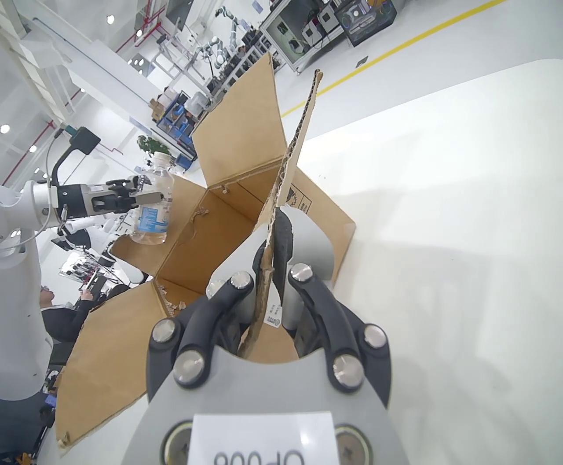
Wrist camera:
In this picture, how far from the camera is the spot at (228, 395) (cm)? 5.4
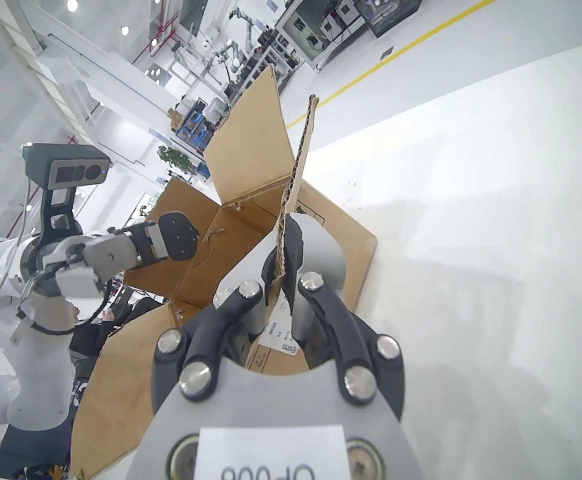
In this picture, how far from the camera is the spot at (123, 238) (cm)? 22.8
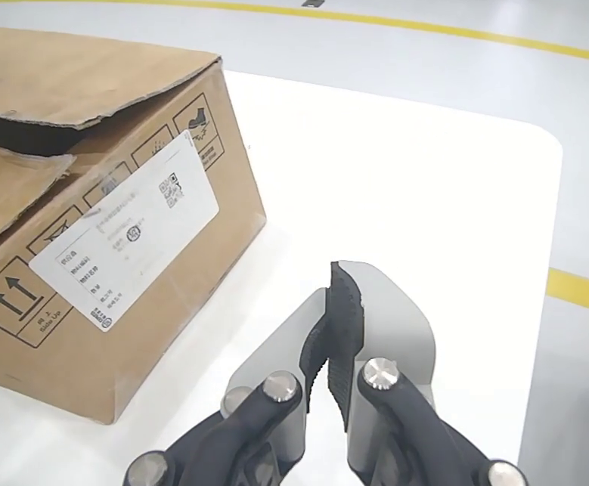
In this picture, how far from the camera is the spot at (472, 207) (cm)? 36.7
